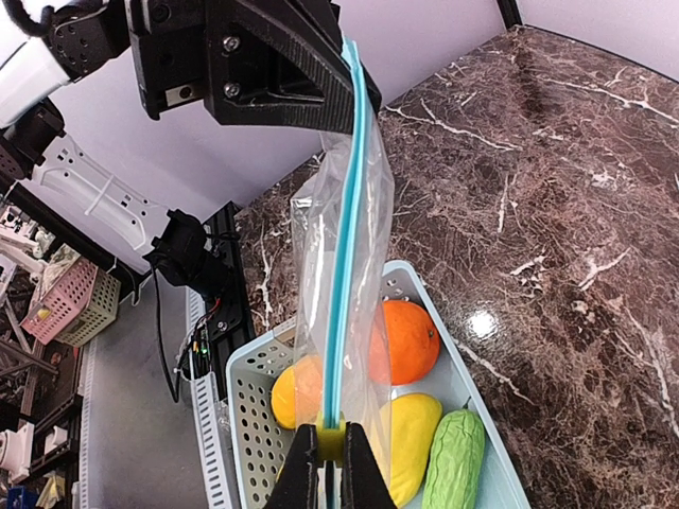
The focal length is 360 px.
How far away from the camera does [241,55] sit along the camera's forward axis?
12.7 cm

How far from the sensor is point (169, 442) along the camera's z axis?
0.438m

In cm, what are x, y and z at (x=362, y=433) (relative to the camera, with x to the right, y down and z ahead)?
(0.8, 4.5, 8.5)

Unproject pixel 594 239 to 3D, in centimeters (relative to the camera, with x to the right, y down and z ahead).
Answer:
(26.5, -1.6, 29.7)

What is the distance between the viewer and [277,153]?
678mm

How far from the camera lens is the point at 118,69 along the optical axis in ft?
1.593

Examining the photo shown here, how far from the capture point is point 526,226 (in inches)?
13.76

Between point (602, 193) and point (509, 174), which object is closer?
point (602, 193)

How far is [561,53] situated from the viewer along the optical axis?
45.9 centimetres

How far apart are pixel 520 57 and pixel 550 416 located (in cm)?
56.2

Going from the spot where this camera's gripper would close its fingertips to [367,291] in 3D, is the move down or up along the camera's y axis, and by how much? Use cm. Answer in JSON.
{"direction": "up", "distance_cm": 4.1}

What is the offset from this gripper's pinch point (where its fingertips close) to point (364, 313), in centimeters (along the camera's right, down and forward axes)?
(1.0, -3.5, 1.4)

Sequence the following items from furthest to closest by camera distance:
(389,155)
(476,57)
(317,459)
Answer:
1. (476,57)
2. (389,155)
3. (317,459)

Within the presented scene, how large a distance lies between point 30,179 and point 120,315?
468 millimetres

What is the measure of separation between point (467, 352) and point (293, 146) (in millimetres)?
512

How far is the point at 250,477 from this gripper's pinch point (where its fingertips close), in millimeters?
237

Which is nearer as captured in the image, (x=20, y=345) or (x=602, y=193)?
(x=602, y=193)

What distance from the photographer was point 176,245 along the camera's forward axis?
45.4 centimetres

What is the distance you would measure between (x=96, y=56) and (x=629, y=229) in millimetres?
480

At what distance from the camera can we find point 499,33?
2.053 feet

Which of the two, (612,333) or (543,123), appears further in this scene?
(543,123)

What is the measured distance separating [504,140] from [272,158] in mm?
428

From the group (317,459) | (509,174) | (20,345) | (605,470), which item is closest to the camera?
(317,459)

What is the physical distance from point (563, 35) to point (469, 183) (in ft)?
1.419

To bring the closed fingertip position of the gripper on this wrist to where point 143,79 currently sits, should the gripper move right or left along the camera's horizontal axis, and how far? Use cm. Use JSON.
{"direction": "left", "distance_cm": 7.8}

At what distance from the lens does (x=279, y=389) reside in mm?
337

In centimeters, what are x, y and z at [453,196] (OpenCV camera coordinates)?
(15.2, -7.2, 42.6)
